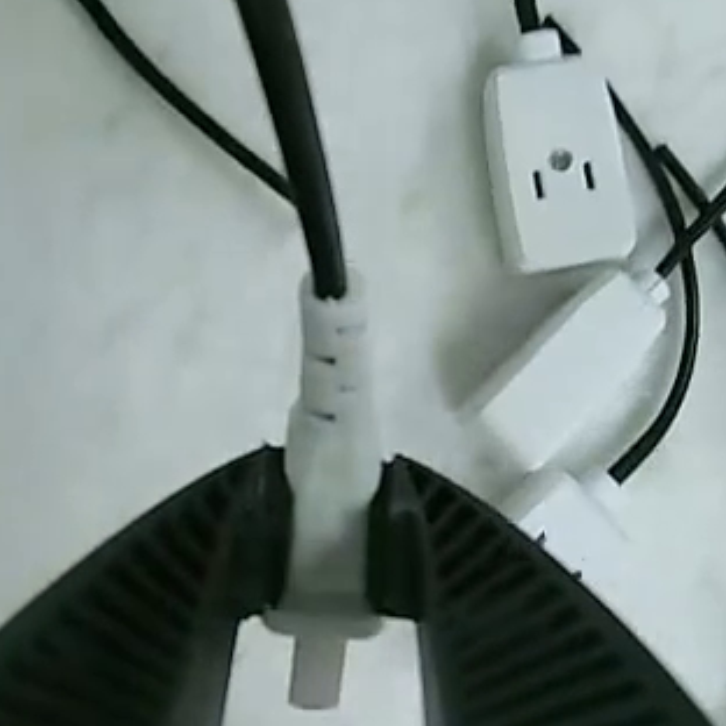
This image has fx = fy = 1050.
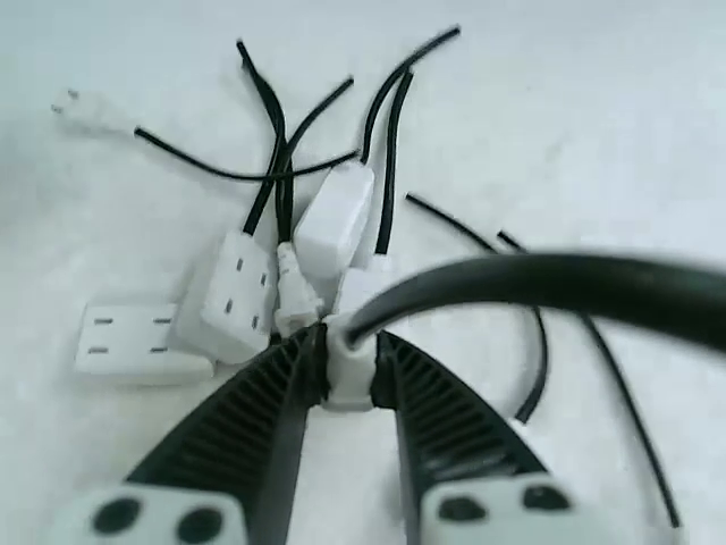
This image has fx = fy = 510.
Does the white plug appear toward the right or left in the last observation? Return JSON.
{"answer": "left"}
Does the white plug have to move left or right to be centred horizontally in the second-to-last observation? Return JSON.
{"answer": "left"}
